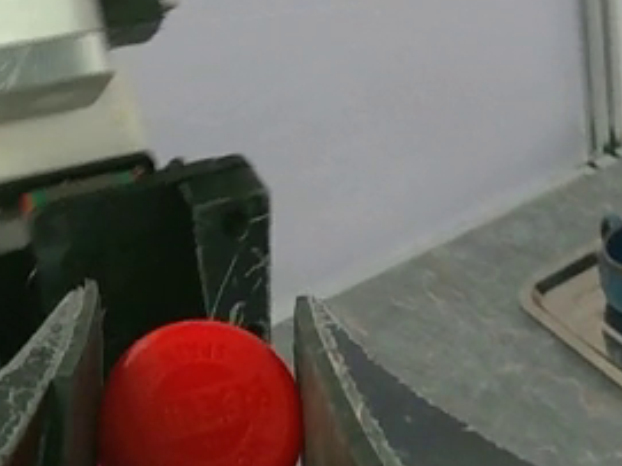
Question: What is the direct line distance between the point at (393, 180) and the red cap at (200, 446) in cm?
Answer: Estimated: 86.9 centimeters.

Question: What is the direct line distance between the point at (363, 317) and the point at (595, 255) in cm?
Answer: Estimated: 22.8 centimeters.

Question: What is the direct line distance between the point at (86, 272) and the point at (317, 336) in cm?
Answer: Estimated: 11.8 centimeters.

